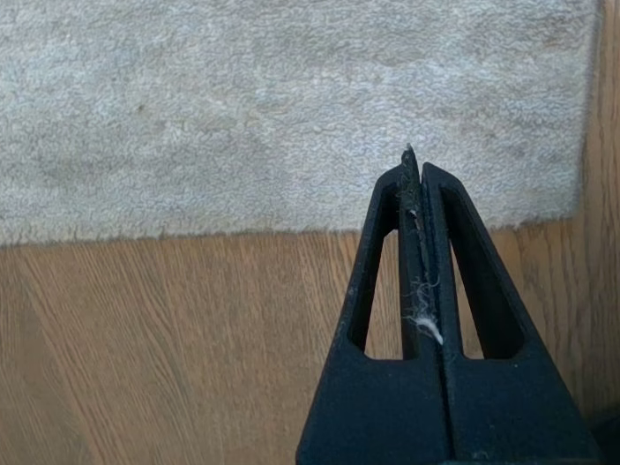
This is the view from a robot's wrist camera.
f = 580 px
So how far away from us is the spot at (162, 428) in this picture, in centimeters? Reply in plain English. The estimated depth of the spot at (162, 428) from the camera is 61.2 centimeters.
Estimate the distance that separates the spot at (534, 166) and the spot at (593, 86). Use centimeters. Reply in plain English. Between the spot at (534, 166) and the spot at (593, 86), the distance is 7.4 centimeters.
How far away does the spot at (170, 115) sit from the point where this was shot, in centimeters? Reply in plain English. Along the camera's viewing axis, the spot at (170, 115) is 45.4 centimeters out.
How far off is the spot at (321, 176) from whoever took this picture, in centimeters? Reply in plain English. The camera is separated from the spot at (321, 176) by 45.3 centimeters.
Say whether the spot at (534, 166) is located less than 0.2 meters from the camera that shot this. No.
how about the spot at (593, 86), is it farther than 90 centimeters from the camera No.
